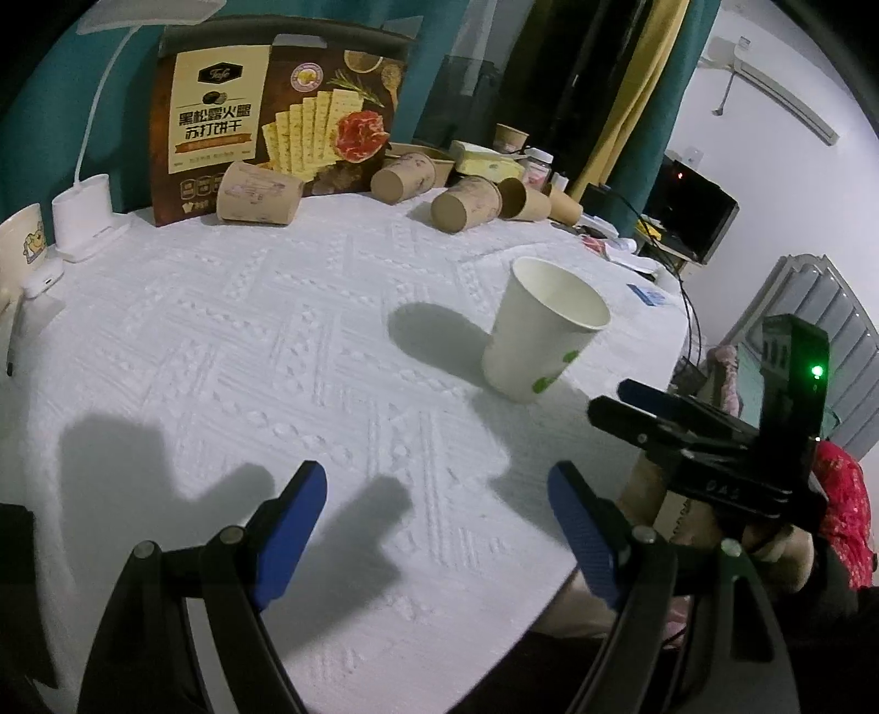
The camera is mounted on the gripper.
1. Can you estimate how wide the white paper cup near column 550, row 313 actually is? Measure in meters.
0.058 m
